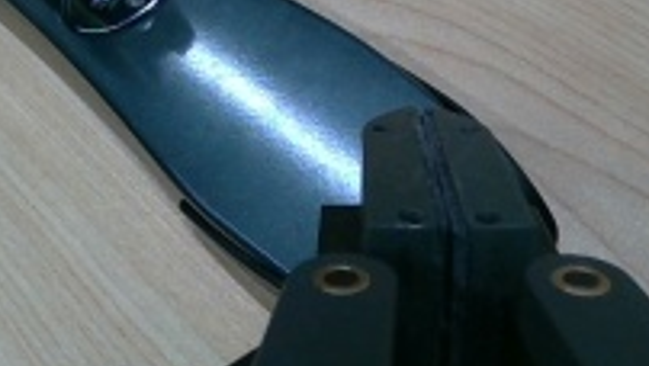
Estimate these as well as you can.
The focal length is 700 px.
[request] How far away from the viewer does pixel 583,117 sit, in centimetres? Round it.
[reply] 14 centimetres from the camera.
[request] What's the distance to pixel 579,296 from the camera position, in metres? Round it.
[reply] The depth is 0.06 metres.
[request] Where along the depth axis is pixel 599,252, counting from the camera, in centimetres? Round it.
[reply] Around 13 centimetres.
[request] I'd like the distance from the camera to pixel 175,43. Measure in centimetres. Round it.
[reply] About 15 centimetres from the camera.
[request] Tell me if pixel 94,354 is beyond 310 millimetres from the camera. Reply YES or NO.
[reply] NO.
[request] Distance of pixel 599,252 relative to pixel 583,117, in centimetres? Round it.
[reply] About 3 centimetres, straight-line.
